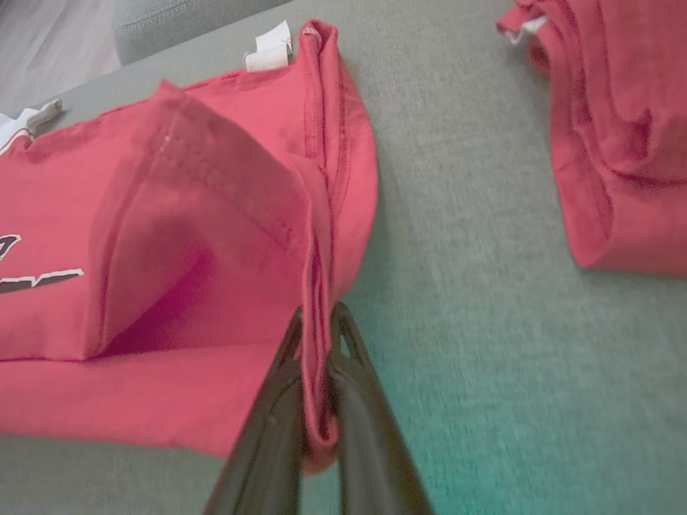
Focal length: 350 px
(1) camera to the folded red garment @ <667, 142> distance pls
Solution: 11.3 cm
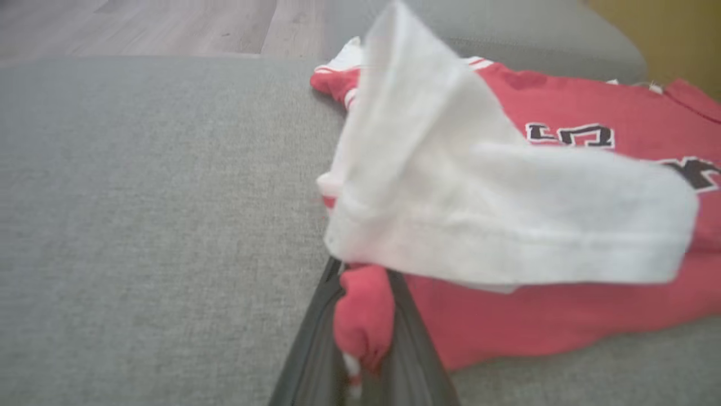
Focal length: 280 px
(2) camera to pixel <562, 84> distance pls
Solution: 24.4 cm
